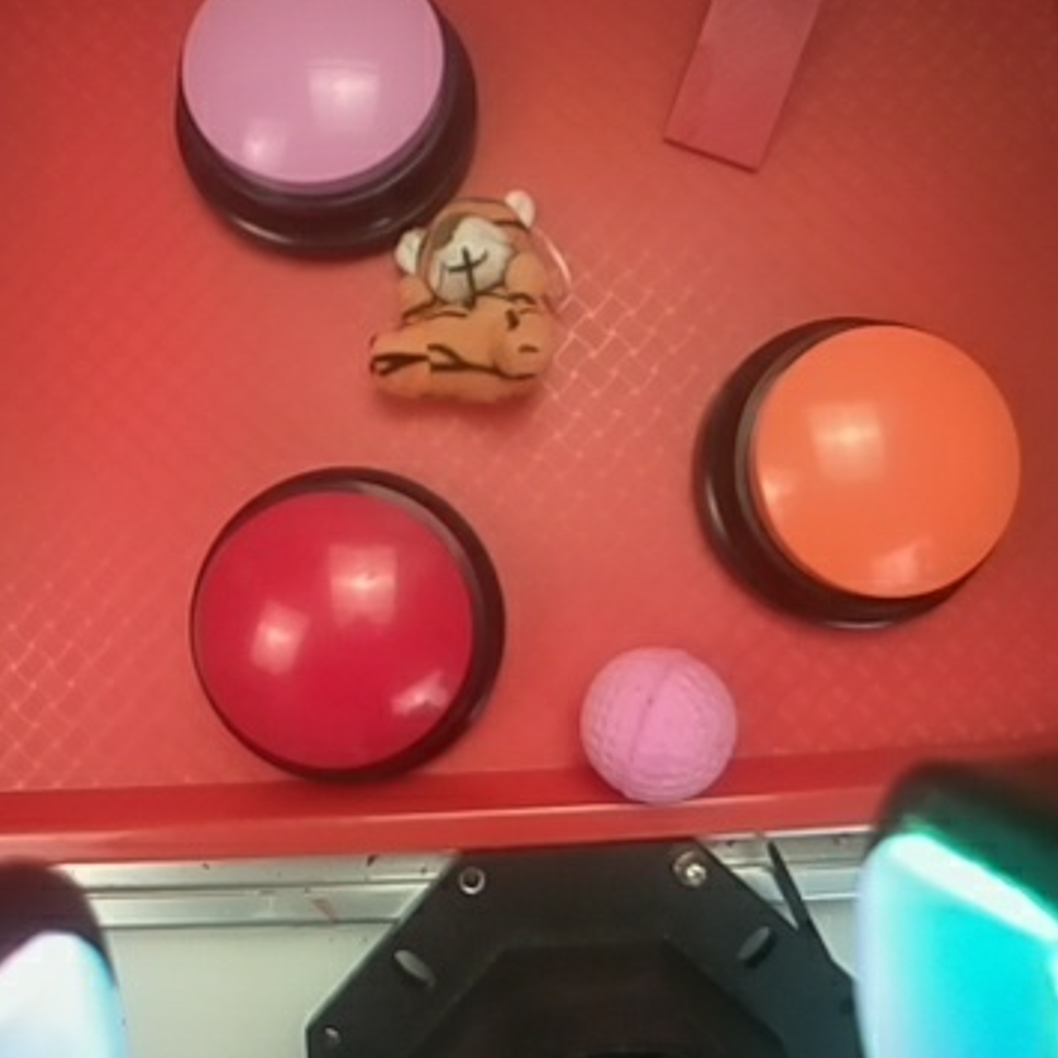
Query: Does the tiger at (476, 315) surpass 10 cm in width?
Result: No.
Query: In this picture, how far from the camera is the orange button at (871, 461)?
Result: 24.3 cm.
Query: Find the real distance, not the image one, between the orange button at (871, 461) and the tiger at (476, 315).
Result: 10.6 cm.
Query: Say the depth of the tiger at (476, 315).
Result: 25.2 cm.
